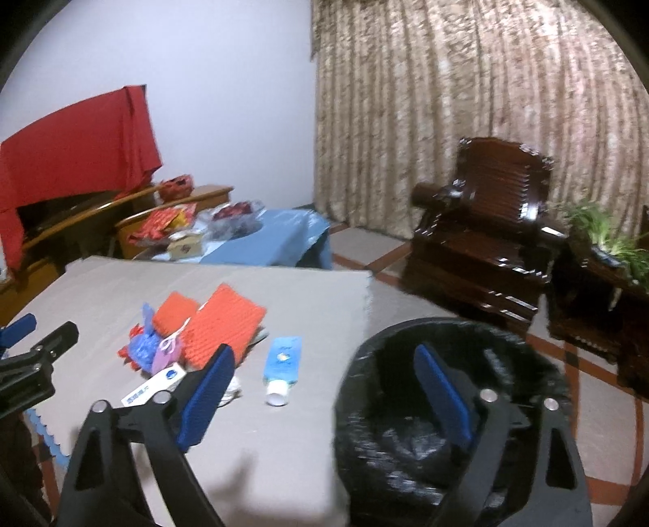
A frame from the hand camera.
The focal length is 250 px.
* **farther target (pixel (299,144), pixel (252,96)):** pixel (299,144)
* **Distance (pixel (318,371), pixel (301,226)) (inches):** 29
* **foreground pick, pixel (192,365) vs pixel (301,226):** pixel (192,365)
